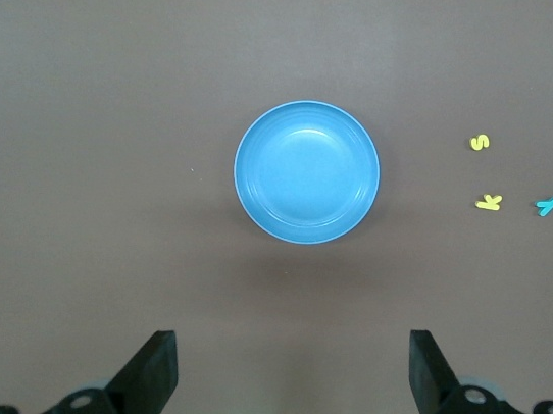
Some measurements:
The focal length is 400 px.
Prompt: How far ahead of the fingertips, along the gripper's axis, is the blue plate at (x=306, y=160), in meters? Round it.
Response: 0.39 m.

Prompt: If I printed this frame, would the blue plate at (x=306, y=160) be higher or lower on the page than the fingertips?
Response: Higher.

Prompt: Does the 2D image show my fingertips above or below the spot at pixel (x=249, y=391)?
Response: Above.

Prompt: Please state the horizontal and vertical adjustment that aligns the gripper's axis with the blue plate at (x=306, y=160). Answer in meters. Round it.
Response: 0.01 m to the left / 0.07 m up.

